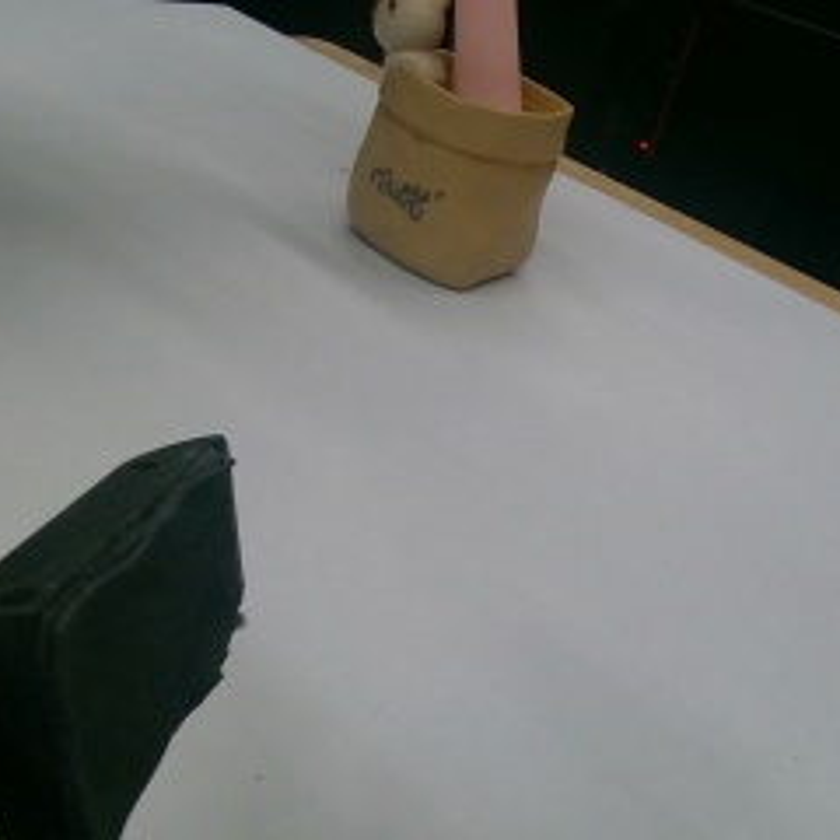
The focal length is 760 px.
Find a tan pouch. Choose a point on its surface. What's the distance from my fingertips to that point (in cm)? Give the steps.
Where the fingertips would meet: at (562, 464), depth: about 11.2 cm
Tan pouch: at (456, 166), depth: about 29.3 cm
Forward = object depth - fingertip depth = 29.3 - 11.2 = 18.1 cm
Right of the fingertips: about -2.6 cm
Down from the fingertips: about -10.4 cm
Distance = sqrt(forward^2 + right^2 + down^2) = sqrt(18.1^2 + (-2.6)^2 + (-10.4)^2) = 21.0 cm
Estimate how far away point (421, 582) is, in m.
0.192
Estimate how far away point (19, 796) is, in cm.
6.1
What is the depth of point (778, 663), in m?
0.201
